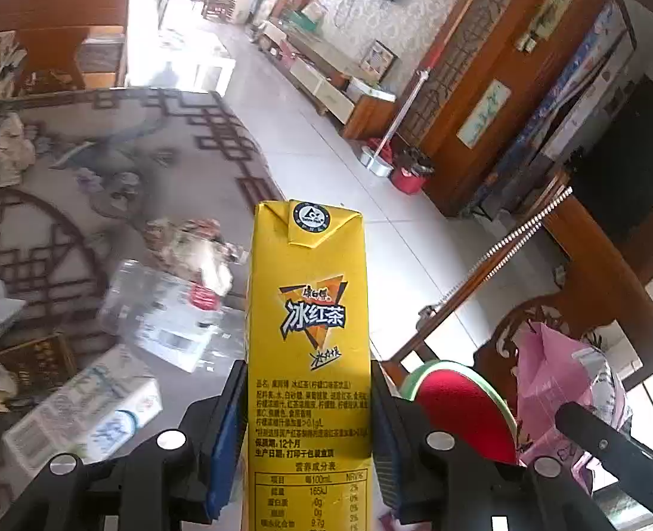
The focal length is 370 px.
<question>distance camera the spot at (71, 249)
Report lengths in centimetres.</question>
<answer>29.6 cm</answer>
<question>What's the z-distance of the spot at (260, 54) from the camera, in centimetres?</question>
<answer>327.8 cm</answer>
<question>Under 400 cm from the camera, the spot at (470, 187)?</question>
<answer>Yes</answer>
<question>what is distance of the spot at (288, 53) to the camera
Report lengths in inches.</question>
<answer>115.7 in</answer>
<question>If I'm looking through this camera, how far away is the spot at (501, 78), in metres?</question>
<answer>1.865 m</answer>
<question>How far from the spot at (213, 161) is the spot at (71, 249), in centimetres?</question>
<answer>24.0 cm</answer>
